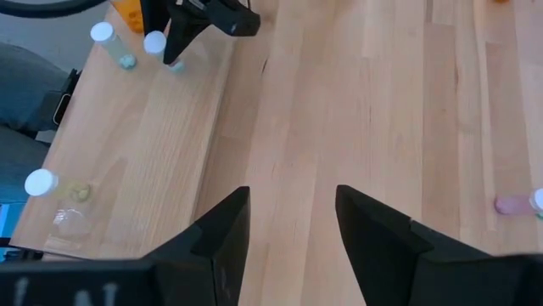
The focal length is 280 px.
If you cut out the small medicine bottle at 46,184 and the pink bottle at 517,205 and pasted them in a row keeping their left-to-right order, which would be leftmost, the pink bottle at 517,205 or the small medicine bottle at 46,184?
The small medicine bottle
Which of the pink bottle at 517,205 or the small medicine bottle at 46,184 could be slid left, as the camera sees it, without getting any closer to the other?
The small medicine bottle
